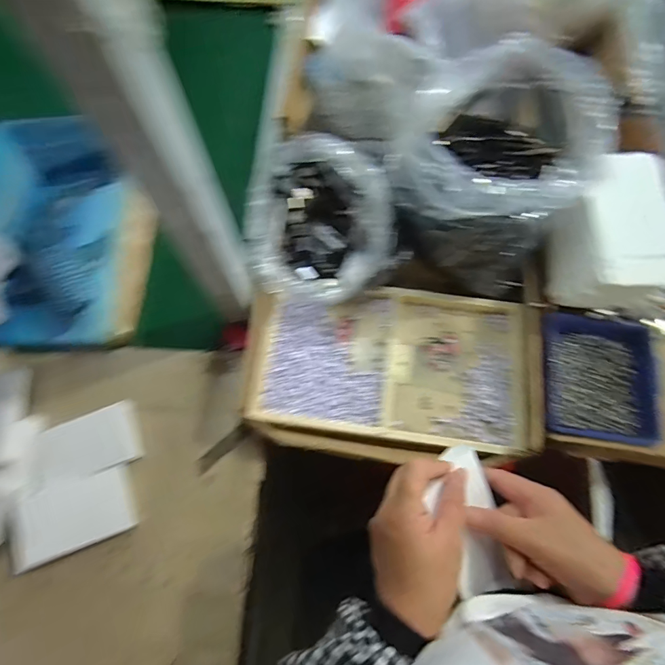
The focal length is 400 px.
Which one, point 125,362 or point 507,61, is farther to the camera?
point 125,362

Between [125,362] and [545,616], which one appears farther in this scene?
[125,362]

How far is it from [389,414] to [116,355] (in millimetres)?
370

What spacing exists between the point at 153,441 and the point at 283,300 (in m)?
0.239

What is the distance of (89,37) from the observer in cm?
77.4

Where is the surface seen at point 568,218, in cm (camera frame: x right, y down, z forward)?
(27.5, -13.2, 46.8)

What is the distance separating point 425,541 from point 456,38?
702 millimetres

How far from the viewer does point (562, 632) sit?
0.223m

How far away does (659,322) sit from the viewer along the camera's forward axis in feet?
1.747

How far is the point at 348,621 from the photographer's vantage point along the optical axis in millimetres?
276

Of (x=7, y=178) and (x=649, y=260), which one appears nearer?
(x=649, y=260)

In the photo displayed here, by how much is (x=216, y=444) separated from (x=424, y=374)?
277mm

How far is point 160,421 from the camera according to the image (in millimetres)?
510

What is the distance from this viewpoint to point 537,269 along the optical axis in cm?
51.8

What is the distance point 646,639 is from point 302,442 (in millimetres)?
335

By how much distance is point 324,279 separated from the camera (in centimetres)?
52.3

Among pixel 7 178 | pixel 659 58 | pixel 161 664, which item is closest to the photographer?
pixel 161 664

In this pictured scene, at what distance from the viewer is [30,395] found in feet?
1.637

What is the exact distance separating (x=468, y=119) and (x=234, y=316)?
401 millimetres

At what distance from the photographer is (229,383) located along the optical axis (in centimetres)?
52.2

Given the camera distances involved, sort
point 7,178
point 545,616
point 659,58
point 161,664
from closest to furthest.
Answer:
point 545,616, point 161,664, point 659,58, point 7,178

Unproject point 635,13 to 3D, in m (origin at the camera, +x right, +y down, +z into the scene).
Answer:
(0.363, -0.381, 0.480)

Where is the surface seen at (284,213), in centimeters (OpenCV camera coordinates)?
(-6.4, -15.9, 53.4)
